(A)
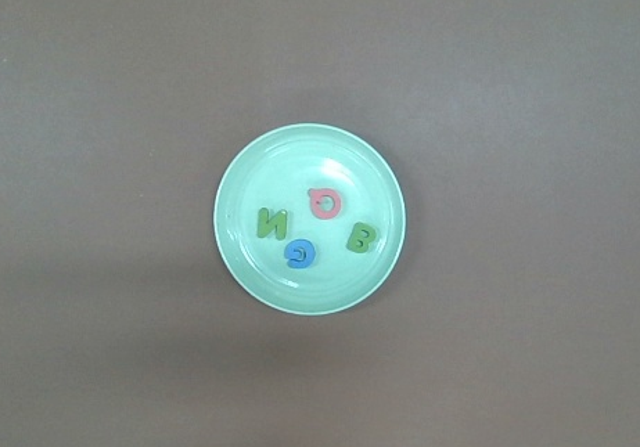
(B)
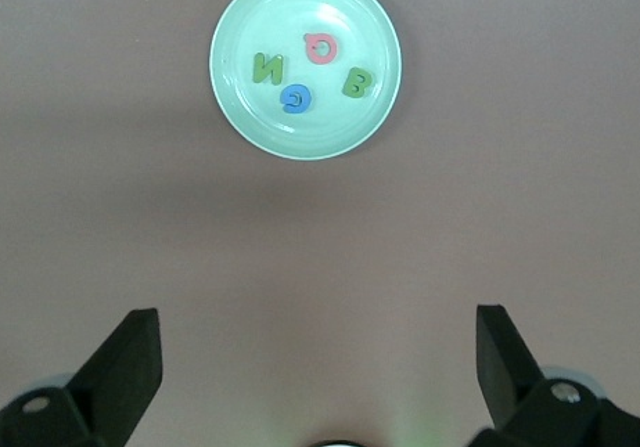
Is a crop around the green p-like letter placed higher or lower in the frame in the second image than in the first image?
higher
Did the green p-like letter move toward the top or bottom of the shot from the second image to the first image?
bottom
